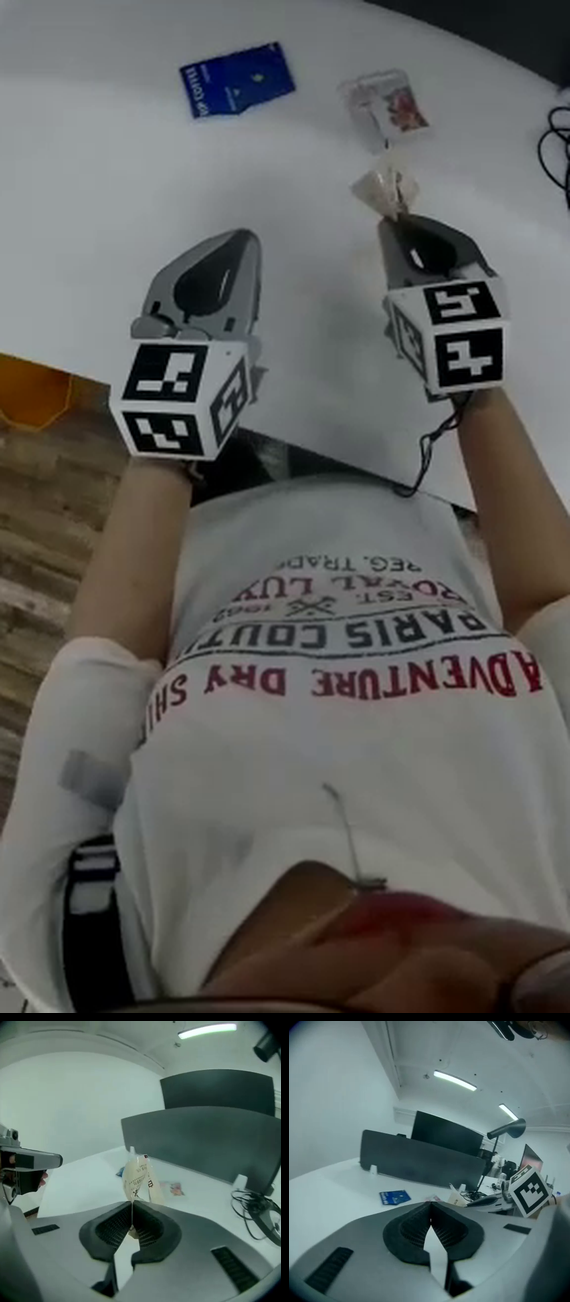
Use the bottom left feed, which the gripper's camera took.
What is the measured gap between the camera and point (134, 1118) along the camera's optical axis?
1.484 ft

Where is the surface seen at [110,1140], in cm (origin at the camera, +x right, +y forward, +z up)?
(-31.3, 80.5, 21.4)

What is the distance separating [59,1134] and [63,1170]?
39.4 cm

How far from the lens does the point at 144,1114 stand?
390 millimetres

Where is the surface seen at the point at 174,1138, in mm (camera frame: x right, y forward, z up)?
(144, 334, 96)

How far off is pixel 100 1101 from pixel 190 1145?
2.863 ft

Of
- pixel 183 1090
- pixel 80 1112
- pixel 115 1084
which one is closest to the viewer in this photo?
pixel 183 1090

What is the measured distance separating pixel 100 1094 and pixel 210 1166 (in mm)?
1021

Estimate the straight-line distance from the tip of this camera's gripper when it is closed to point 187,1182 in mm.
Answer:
255

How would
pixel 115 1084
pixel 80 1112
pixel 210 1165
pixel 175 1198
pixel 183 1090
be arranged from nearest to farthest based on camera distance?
pixel 175 1198, pixel 210 1165, pixel 183 1090, pixel 80 1112, pixel 115 1084

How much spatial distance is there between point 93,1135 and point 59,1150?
368 mm

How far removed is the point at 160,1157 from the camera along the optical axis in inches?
17.10

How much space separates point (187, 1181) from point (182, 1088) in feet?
1.485

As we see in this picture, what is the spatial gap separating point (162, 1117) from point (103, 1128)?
0.635m

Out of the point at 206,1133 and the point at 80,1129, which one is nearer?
the point at 206,1133

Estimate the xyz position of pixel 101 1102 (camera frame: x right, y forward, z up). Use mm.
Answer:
(-379, 659, 586)

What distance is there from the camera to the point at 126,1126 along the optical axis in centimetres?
54.0

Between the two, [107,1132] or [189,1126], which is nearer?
[189,1126]

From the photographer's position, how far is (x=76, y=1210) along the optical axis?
0.623 feet

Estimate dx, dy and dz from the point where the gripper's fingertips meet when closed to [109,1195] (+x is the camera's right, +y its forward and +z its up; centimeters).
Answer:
(-8.6, 14.6, -6.2)

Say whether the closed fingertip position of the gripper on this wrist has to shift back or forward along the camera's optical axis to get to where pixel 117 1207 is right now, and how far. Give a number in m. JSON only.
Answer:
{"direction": "back", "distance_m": 0.020}

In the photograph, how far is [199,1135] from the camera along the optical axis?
254 mm

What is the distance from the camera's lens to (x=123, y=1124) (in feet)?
1.813

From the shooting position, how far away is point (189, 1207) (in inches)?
7.46

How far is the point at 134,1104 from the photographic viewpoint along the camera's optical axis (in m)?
0.827

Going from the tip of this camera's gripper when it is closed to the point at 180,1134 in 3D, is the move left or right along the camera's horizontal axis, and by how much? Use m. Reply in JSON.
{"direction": "right", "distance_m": 0.175}

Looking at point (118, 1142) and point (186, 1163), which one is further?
point (118, 1142)
